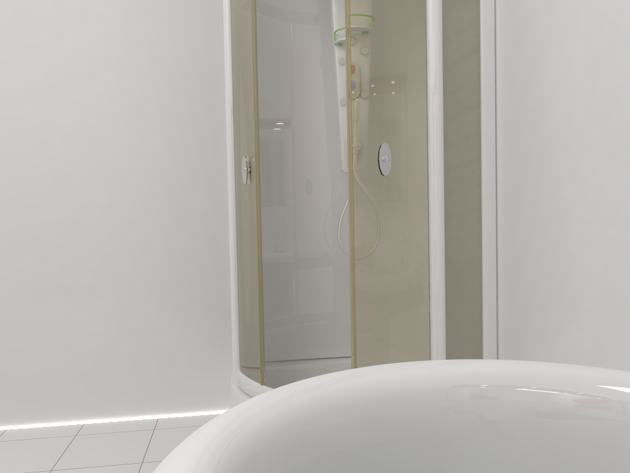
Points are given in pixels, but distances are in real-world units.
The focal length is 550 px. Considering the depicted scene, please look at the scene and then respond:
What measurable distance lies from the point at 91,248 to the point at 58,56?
88cm

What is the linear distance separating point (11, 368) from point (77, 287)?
18.4 inches

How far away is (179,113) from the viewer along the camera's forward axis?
2549 millimetres

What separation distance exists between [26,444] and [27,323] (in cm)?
53

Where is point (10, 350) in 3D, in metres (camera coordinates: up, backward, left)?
(-0.52, -2.48, 1.38)

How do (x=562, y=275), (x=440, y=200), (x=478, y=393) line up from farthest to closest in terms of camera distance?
(x=440, y=200) → (x=562, y=275) → (x=478, y=393)

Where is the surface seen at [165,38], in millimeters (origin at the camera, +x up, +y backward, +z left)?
(917, -2529, 691)

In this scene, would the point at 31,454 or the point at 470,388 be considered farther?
the point at 31,454

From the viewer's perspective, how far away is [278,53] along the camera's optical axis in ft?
8.48

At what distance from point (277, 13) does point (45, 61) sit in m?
1.07

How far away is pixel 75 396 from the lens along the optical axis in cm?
253

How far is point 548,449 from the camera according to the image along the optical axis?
3.20 ft

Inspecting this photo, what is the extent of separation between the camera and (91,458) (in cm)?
216

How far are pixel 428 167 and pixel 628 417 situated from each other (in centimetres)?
104

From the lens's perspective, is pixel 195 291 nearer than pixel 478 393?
No

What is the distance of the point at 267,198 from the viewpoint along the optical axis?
2603 millimetres

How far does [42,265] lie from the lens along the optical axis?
2484 millimetres

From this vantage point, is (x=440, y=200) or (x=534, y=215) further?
(x=440, y=200)

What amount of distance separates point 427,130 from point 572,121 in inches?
18.4

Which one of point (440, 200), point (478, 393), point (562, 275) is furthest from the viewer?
point (440, 200)

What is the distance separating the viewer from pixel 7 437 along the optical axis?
2.39 meters

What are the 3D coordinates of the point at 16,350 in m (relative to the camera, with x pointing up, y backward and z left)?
(-0.52, -2.48, 1.36)

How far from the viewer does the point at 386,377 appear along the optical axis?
1006 millimetres
